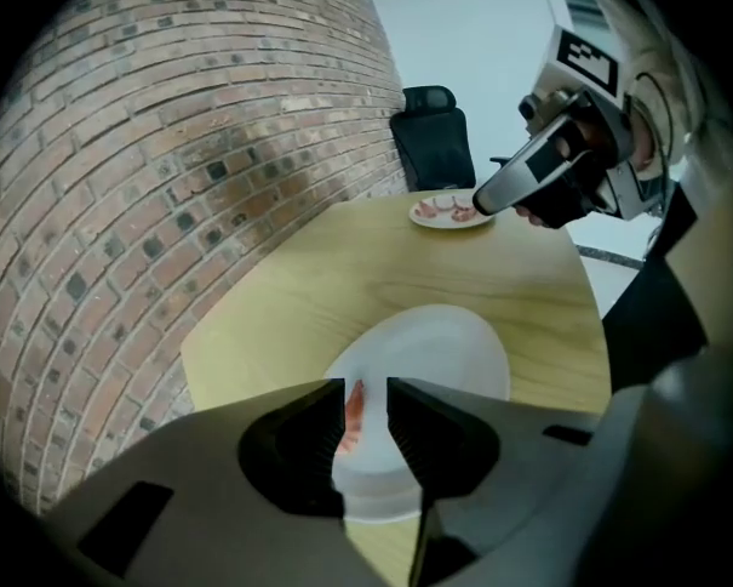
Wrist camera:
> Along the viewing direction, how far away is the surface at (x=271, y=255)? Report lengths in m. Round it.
Around 0.43 m.
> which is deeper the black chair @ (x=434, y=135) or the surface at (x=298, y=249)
The black chair @ (x=434, y=135), I'd say.
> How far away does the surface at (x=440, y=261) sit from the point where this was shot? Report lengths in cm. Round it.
Its depth is about 22 cm.
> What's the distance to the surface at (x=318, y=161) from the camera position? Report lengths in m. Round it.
Approximately 0.51 m.
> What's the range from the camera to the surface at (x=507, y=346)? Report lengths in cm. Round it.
Depth: 13 cm.
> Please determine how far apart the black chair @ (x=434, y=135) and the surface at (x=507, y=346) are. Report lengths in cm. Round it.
Estimated: 122 cm.
